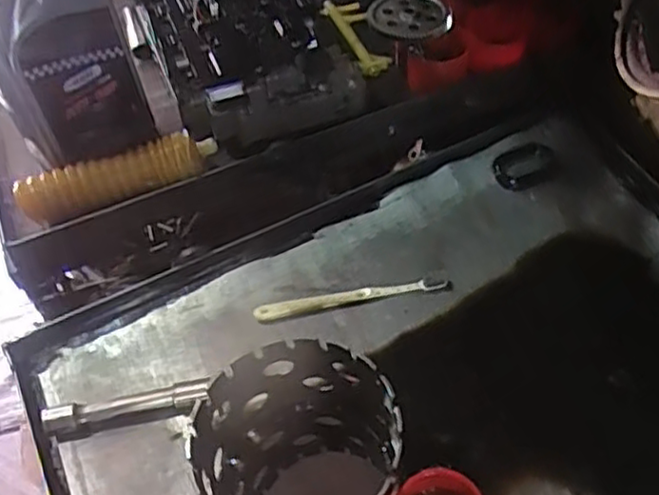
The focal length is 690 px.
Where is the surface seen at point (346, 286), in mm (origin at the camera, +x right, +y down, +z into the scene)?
(16, 36, 647)

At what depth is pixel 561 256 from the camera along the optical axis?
0.73 meters

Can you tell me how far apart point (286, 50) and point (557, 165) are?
0.31 meters

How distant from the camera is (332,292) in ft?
2.11

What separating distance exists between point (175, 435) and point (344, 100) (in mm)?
355

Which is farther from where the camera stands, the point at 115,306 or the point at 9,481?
the point at 9,481

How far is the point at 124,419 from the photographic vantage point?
59.3 centimetres

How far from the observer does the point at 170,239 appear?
2.256 feet

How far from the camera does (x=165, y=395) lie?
0.59 meters

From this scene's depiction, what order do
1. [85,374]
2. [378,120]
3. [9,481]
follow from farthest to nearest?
[9,481] > [378,120] > [85,374]

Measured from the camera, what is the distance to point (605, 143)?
0.71 meters

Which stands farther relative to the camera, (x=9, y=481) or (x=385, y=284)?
(x=9, y=481)

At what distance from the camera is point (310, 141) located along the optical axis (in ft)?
2.24

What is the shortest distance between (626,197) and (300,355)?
15.68 inches

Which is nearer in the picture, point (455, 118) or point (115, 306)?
point (115, 306)

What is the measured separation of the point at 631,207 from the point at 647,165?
0.05 m

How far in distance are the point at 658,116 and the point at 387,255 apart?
0.959ft

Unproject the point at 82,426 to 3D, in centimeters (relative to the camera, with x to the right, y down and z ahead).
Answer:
(-20.6, 15.0, 58.7)

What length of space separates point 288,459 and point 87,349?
0.22 meters

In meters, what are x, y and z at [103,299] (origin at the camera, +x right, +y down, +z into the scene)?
(-0.207, 0.047, 0.641)

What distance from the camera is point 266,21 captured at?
699 mm

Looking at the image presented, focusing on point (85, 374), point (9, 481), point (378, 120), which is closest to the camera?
point (85, 374)

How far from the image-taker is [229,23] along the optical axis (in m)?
0.72
